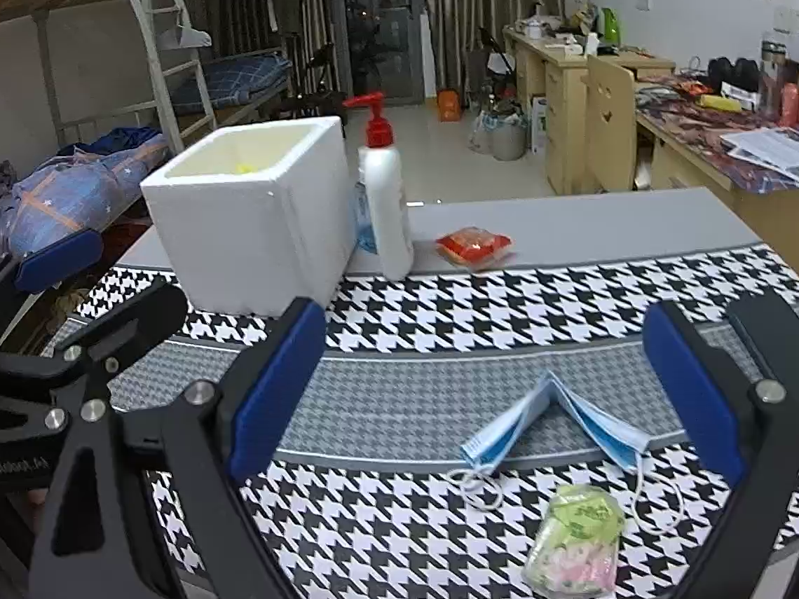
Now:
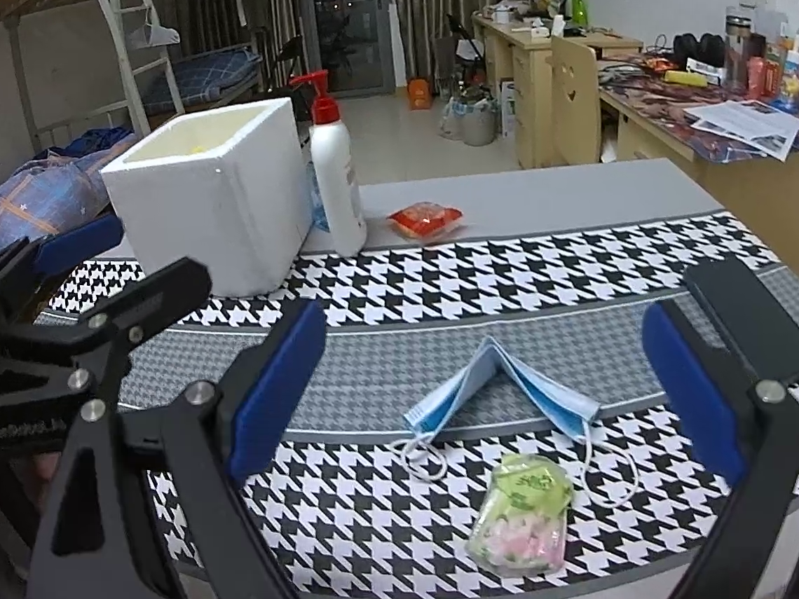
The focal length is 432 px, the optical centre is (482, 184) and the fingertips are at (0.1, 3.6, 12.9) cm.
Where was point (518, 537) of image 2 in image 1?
[575, 565]
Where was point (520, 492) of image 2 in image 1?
[578, 522]
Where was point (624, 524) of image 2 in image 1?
[670, 550]
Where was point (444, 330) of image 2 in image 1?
[496, 359]
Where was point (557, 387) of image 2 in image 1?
[609, 419]
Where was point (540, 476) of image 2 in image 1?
[597, 507]
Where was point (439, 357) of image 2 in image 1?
[492, 387]
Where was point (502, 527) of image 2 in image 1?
[561, 555]
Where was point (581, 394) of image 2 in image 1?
[631, 426]
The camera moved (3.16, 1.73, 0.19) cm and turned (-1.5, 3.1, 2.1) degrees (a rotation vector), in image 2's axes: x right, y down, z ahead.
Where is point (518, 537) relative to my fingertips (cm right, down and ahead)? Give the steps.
In image 1: (575, 565)
Lens distortion: too large to triangulate
Depth by eye ~ 17.4 cm
Right of the camera ~ 1.9 cm
Down from the camera ~ 19.1 cm
Offset = (right, down, depth) - fingertips = (1.9, 19.1, 17.4) - (0.1, 3.6, 12.9) = (1.8, 15.5, 4.5) cm
Would the fingertips close on that exact spot? no
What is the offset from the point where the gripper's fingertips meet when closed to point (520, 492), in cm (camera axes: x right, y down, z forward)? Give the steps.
In image 1: (578, 522)
Lens distortion: too large to triangulate
Depth by eye ~ 19.5 cm
Right of the camera ~ 2.1 cm
Down from the camera ~ 17.2 cm
Offset = (right, down, depth) - fingertips = (2.1, 17.2, 19.5) - (0.1, 3.6, 12.9) = (2.0, 13.6, 6.6) cm
Would the fingertips close on that exact spot? no
